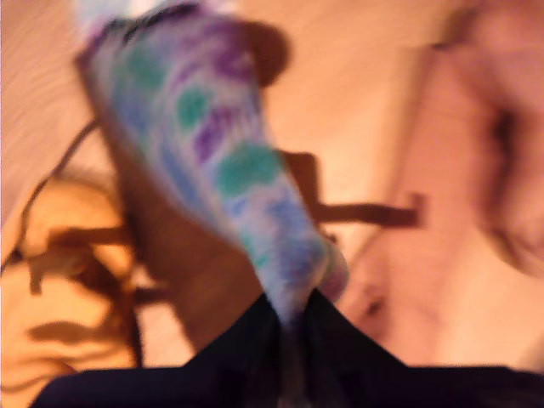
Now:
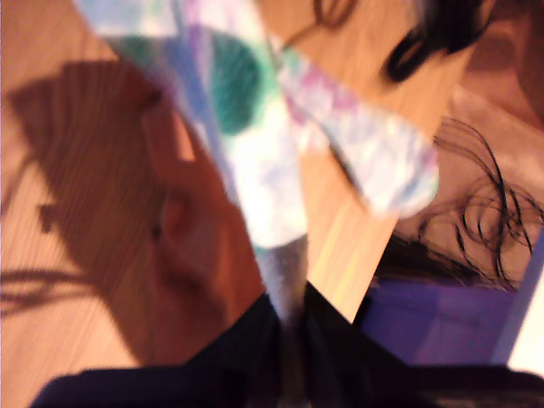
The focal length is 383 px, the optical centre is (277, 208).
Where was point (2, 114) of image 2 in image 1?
out of view
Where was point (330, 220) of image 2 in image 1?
out of view
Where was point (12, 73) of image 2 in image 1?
out of view
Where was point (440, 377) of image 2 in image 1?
on the gripper
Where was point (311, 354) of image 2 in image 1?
on the gripper
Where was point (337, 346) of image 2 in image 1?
on the gripper
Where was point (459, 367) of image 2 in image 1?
on the gripper
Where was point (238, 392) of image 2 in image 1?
on the gripper
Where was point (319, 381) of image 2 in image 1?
on the gripper
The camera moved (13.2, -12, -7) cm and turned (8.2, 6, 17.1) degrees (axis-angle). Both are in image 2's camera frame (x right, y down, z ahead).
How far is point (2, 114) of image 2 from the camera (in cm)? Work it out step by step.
Same point in image 1: out of view, so can't triangulate
Depth by eye: about 28.6 cm
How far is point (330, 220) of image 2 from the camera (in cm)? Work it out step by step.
Same point in image 1: out of view, so can't triangulate
Depth by eye: about 31.1 cm
